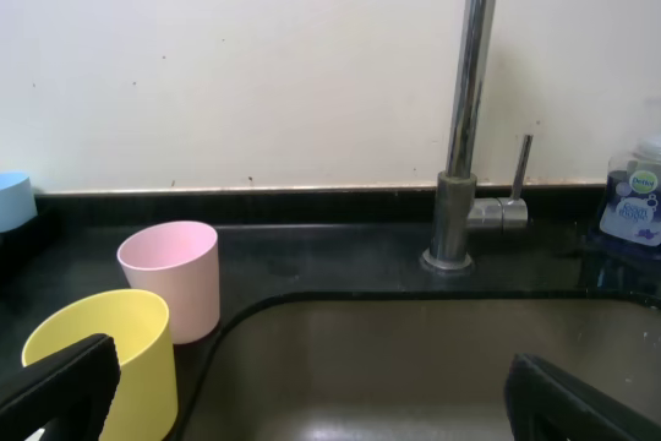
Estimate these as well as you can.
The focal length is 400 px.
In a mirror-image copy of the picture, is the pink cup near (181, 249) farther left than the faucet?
no
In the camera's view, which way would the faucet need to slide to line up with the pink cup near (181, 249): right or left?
left
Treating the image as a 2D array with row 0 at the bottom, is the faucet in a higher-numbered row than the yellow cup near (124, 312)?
yes
